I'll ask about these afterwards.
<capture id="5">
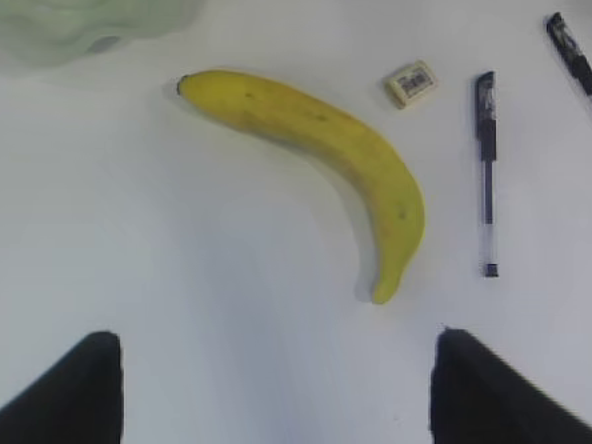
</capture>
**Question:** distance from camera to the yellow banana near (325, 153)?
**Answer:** 0.425 m

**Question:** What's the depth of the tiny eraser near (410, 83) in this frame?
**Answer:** 0.461 m

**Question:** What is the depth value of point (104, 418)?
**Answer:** 0.105 m

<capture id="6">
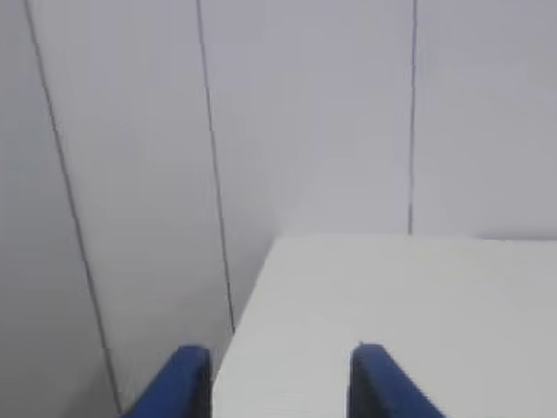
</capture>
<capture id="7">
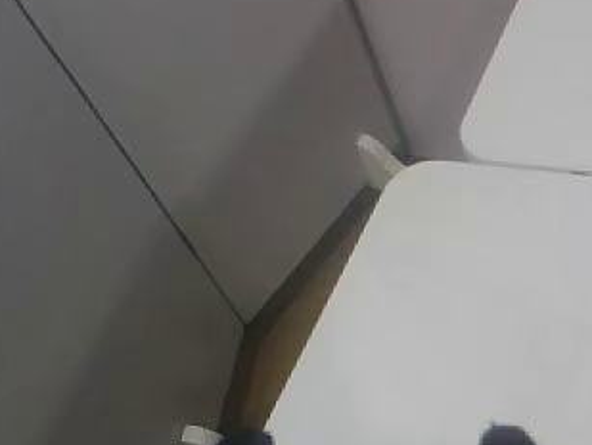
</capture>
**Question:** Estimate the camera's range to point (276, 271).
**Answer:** 1.421 m

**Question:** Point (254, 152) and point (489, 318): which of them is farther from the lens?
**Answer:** point (254, 152)

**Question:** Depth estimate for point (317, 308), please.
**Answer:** 1.422 m

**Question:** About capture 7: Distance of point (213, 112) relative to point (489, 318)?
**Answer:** 0.794 m

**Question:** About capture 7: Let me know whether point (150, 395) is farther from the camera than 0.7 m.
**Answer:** yep

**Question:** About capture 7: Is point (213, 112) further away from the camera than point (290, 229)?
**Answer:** nope

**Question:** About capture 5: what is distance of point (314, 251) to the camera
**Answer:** 0.434 m

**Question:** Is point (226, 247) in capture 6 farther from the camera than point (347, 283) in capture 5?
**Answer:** yep

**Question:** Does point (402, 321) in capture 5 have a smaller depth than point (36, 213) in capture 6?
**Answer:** yep

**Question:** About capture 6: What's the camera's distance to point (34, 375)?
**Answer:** 1.432 m

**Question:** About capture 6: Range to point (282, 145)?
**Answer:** 1.346 m

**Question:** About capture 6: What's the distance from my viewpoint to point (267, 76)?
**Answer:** 1.286 m

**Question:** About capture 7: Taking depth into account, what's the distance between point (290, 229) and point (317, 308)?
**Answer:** 0.126 m

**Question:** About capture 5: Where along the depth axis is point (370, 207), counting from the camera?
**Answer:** 0.446 m

